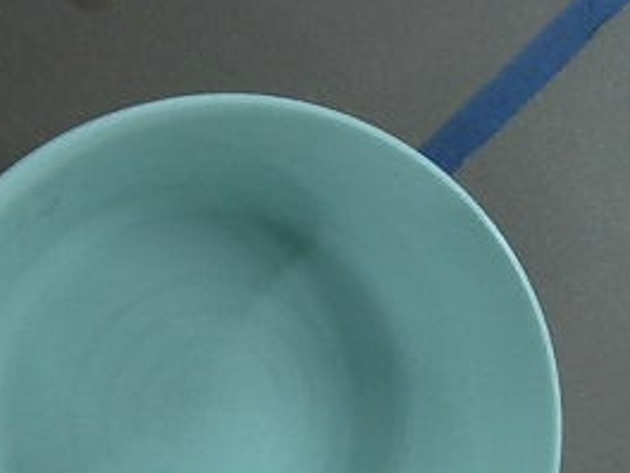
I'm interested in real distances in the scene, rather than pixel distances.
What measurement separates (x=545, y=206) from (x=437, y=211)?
5.6 cm

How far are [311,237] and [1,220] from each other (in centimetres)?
6.6

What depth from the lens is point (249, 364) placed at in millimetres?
233

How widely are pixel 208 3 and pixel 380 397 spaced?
9.3 cm

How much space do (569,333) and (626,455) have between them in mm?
32

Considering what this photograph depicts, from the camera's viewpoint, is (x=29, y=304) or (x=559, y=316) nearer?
(x=29, y=304)

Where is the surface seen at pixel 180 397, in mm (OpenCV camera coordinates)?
(-28, 34, 230)

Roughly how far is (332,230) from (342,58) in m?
0.043

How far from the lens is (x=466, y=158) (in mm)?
251

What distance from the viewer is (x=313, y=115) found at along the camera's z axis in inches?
7.71

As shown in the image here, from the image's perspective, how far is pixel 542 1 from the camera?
10.13 inches

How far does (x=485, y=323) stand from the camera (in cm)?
21.3

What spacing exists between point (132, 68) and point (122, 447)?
0.079m

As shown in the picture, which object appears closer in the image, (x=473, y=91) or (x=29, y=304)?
(x=29, y=304)

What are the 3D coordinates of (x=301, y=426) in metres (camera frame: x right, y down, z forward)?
(-0.003, 0.040, 0.234)

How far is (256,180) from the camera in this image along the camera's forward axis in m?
0.218

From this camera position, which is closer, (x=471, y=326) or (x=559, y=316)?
(x=471, y=326)

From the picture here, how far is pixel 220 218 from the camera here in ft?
0.748

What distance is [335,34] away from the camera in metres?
0.246

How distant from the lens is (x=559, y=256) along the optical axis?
254 mm

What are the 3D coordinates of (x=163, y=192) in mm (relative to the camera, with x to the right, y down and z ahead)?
(-30, -9, 219)
